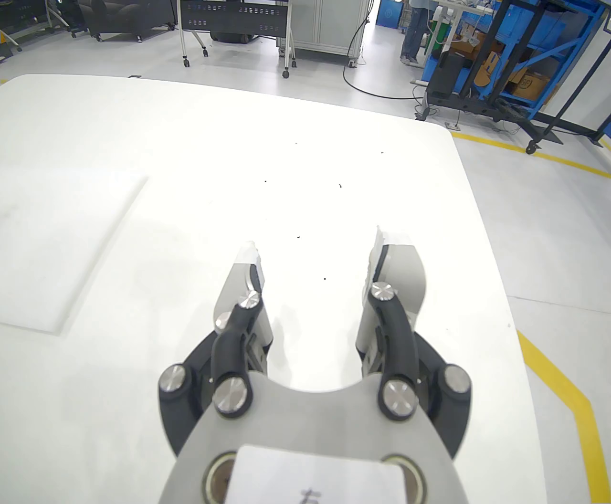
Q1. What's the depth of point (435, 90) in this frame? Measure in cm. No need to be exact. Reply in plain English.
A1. From where the picture was taken, point (435, 90) is about 179 cm away.

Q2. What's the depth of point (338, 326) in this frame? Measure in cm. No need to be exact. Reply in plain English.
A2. From where the picture was taken, point (338, 326) is about 20 cm away.

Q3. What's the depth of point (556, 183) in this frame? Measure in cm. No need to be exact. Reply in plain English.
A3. From where the picture was taken, point (556, 183) is about 150 cm away.

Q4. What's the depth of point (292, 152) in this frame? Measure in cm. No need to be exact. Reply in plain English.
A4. From where the picture was taken, point (292, 152) is about 35 cm away.

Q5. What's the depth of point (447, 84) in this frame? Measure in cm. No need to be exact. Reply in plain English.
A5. From where the picture was taken, point (447, 84) is about 174 cm away.

